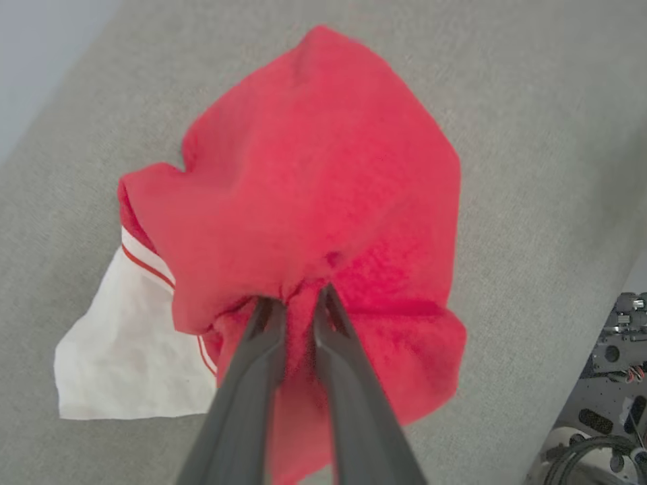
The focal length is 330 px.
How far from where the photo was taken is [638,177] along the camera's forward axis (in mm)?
286

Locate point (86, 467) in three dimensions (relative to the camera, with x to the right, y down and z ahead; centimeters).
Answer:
(-16.0, 15.3, 20.9)

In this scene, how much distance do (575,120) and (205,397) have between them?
367 millimetres

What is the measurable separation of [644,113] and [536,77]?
0.361 ft

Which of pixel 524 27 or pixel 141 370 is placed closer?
pixel 141 370

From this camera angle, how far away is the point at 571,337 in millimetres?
270

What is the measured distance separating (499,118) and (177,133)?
0.851 ft

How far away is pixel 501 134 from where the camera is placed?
27.0 centimetres

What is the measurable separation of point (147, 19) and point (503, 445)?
45.7cm

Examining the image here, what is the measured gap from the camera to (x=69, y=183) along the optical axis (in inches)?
9.50

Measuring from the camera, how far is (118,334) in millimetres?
217

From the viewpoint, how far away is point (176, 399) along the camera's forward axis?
8.56 inches

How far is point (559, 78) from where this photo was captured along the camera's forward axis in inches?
11.22

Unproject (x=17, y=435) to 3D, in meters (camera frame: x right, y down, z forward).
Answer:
(-0.213, 0.136, 0.210)

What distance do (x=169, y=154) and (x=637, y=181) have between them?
393 millimetres

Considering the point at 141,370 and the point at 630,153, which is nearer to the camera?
the point at 141,370

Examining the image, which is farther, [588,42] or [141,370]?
[588,42]

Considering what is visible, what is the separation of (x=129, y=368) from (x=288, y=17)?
30.2 centimetres

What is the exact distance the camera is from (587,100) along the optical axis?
0.286 meters

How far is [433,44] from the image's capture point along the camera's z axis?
0.276m

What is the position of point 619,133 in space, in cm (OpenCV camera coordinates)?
(25.8, -9.6, 28.7)
